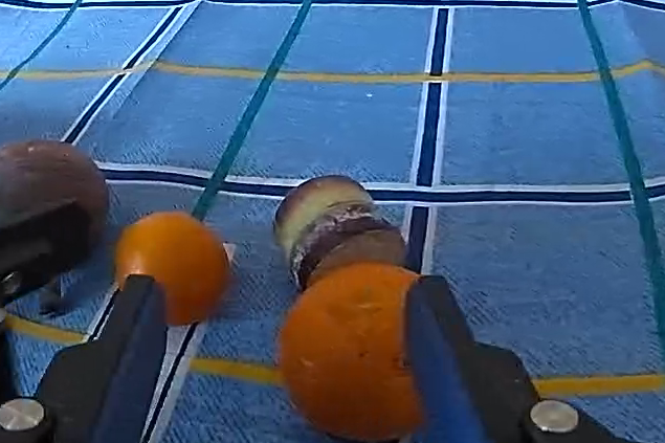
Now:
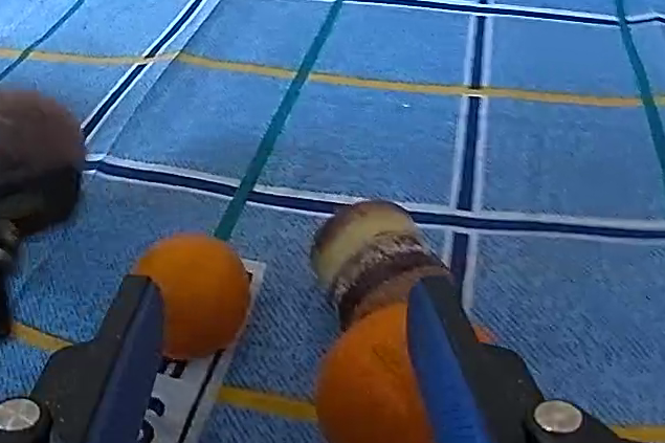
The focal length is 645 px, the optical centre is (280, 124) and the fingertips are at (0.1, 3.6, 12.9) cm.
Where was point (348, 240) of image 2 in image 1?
[304, 212]
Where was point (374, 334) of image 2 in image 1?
[328, 294]
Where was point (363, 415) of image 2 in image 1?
[326, 373]
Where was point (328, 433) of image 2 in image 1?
[294, 393]
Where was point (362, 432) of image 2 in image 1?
[326, 390]
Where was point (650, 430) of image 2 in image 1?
[609, 380]
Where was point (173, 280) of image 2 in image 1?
[155, 266]
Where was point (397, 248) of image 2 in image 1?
[348, 216]
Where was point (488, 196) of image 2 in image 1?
[448, 172]
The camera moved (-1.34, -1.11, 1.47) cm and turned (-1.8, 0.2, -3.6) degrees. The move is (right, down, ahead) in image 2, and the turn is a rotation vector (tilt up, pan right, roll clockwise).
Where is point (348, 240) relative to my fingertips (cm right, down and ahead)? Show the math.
Match in image 1: (304, 212)
Lens distortion: small
Without the rotation = (304, 212) rotated by (1.8, -0.2, 3.6) degrees = (297, 193)
Shift in x = 297 - 348 = -51 px
Pixels from centre = 297 - 280 = 17 px
Depth = (focal length · move right - pixels from centre · move ahead) / shift = (645 · (-1.34) - 17 · 1.47) / (-51) = (-864.3 - 24.99) / (-51) = -889.29 / (-51) = 17.4 cm
Right of the camera = (x - centre x) · depth / focal length = (348 - 280) · 17.4 / 645 = 1.8 cm
Down from the camera = (y - centre y) · depth / focal length = (240 - 124) · 17.4 / 645 = 3.1 cm
Offset = (right, down, depth) - fingertips = (1.8, 3.1, 17.4) - (0.1, 3.6, 12.9) = (1.7, -0.5, 4.5) cm
Would the fingertips close on that exact spot? no
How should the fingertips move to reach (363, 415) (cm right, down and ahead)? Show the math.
Match in image 1: (326, 373)
Lens distortion: too large to triangulate
Depth by eye ≈ 13.1 cm
Right of the camera ≈ 1.8 cm
Down from the camera ≈ 6.4 cm
Offset = (right, down, depth) - fingertips = (1.8, 6.4, 13.1) - (0.1, 3.6, 12.9) = (1.7, 2.8, 0.2) cm
Would the fingertips close on that exact spot? no
